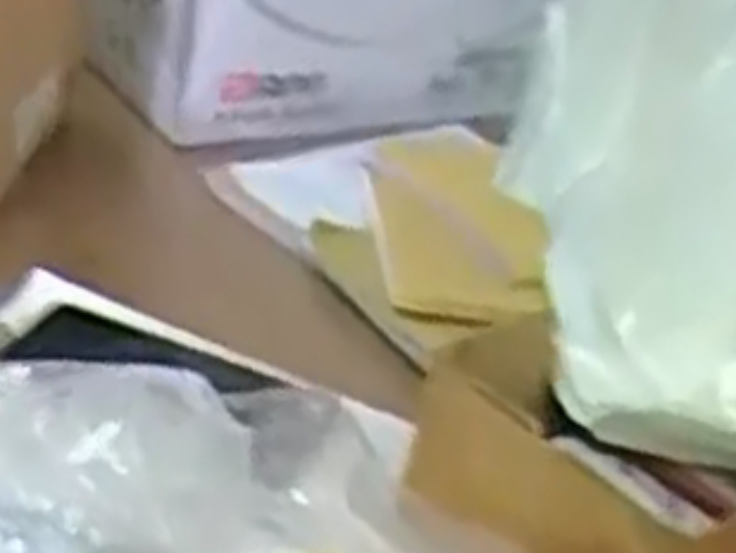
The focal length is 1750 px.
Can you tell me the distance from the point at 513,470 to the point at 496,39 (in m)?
0.56

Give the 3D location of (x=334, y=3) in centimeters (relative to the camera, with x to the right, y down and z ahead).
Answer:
(-2.1, -17.0, 109.4)

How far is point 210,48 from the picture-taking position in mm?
1105

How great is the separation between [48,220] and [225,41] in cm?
16.7

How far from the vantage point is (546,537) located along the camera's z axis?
2.346 feet

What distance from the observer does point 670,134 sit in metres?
0.81

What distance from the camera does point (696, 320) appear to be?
2.689ft

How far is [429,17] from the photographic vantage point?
113.7cm

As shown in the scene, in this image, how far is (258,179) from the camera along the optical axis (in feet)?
3.62

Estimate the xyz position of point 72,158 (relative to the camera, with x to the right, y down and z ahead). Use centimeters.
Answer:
(-18.2, -7.3, 107.3)

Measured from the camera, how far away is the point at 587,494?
2.289 ft

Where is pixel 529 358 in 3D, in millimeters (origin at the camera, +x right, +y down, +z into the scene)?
(75, 38, 824)

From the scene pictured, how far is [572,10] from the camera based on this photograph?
0.81m

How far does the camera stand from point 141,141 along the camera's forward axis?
3.516 feet
